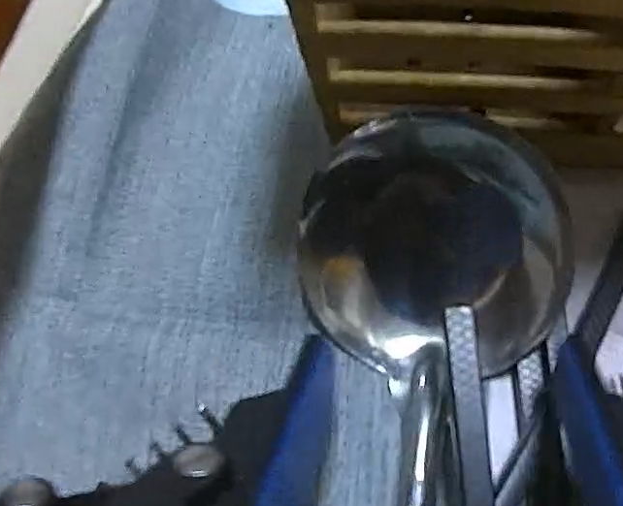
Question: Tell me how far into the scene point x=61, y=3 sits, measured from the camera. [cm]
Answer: ~18.9 centimeters.

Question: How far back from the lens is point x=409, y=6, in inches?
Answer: ~4.2 inches.

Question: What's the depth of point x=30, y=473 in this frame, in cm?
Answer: ~14.3 centimeters.

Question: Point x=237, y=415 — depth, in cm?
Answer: ~10.1 centimeters.

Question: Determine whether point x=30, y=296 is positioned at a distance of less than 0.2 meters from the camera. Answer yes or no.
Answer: Yes.

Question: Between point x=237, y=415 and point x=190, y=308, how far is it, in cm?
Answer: ~6.0 centimeters.

